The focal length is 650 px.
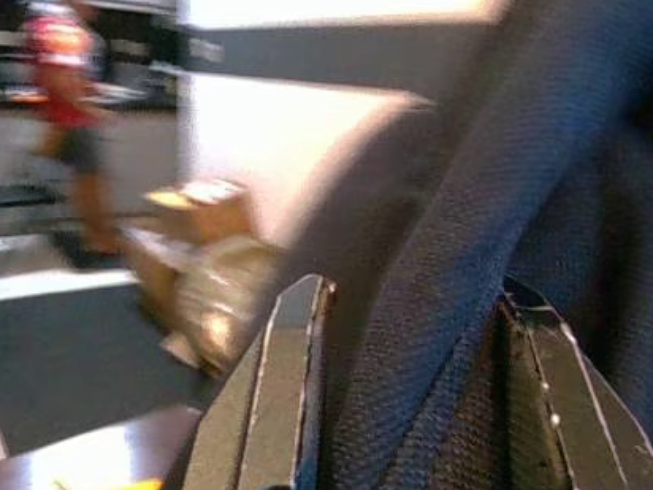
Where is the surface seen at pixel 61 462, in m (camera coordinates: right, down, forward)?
(-0.274, 0.224, 0.685)

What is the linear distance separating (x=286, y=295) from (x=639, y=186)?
6.0cm

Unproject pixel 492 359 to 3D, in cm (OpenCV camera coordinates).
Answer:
(2.2, 1.5, 8.6)

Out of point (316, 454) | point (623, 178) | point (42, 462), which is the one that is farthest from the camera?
point (42, 462)

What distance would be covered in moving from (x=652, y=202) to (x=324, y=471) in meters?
0.066

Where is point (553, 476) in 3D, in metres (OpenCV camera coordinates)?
(0.023, 0.024, 0.066)

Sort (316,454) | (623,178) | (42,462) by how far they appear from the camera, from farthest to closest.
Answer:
1. (42,462)
2. (623,178)
3. (316,454)

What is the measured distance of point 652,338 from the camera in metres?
0.093

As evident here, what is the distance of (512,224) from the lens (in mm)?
88

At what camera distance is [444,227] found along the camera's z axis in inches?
3.50

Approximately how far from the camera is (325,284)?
0.097 meters

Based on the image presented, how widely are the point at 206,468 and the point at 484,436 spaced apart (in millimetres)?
35

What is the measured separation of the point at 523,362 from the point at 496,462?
0.042ft

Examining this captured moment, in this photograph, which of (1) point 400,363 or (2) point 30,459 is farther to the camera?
(2) point 30,459

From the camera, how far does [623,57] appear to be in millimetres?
94

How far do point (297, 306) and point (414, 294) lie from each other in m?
0.016

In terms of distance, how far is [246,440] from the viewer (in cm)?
7.0

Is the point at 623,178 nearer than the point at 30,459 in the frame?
Yes

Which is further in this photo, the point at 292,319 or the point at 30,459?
the point at 30,459

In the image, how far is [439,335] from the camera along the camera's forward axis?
0.083 meters

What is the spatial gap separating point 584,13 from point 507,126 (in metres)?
0.022

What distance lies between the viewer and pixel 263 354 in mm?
80

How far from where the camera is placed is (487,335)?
86mm
